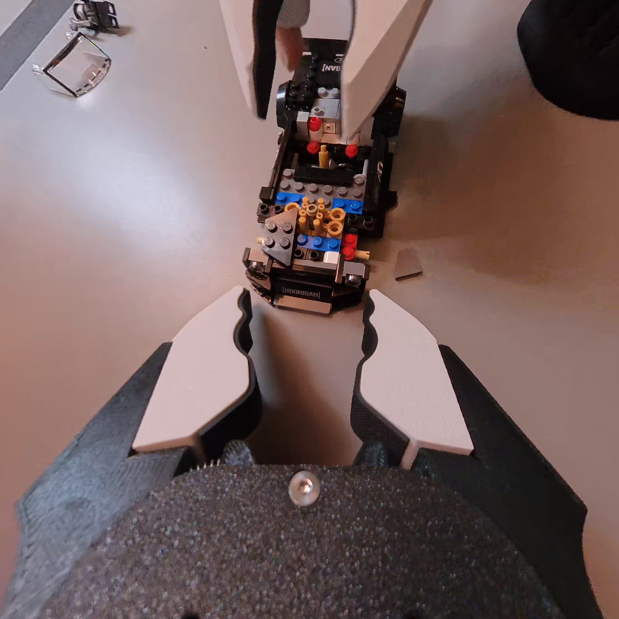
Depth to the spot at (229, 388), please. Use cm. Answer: Maybe 7.3 cm.
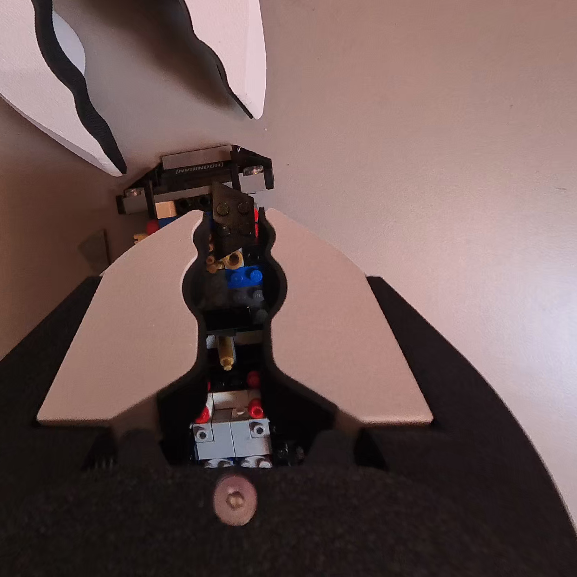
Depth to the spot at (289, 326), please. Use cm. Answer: Maybe 8.3 cm.
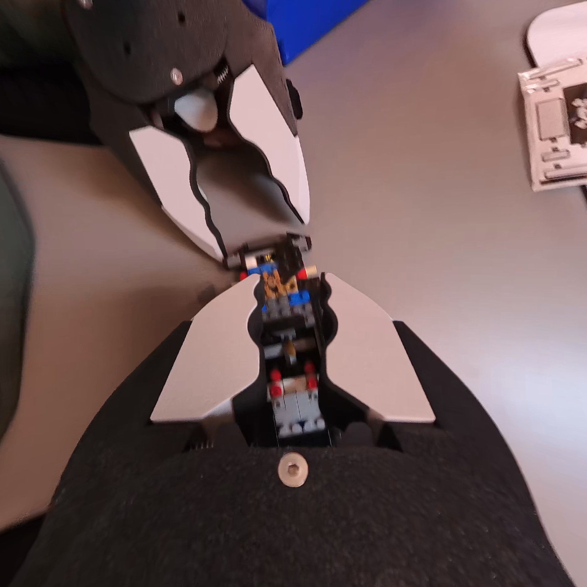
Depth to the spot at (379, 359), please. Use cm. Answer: Maybe 7.8 cm.
